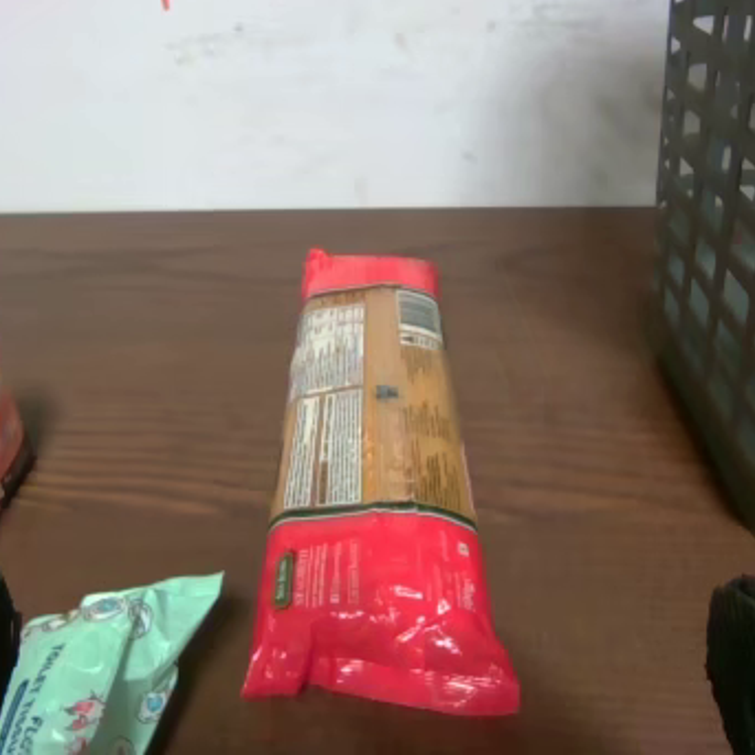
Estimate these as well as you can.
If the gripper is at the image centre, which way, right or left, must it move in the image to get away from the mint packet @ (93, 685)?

right

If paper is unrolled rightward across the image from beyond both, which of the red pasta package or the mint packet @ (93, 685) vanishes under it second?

the red pasta package

